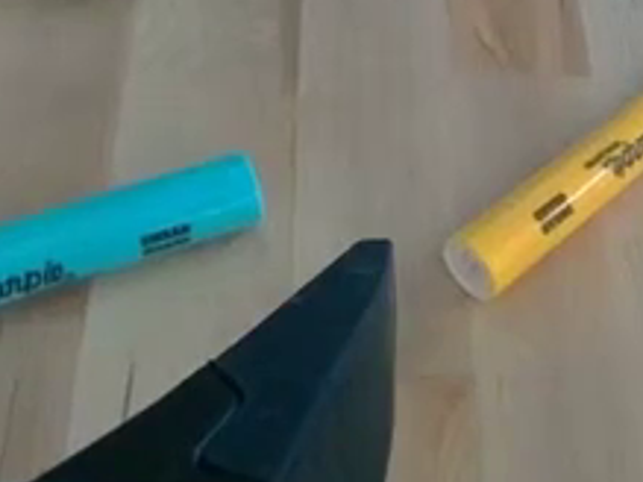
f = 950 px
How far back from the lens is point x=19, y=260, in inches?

Maybe 8.8 in.

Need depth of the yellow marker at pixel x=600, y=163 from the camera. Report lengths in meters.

Its depth is about 0.245 m.

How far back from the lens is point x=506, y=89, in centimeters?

Point x=506, y=89 sits about 27.3 cm away.

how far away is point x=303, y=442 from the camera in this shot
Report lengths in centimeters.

Somewhere near 6.5 cm.

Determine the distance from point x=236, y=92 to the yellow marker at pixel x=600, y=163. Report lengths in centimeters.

About 10.1 cm apart.

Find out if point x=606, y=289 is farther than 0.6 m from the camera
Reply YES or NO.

NO.

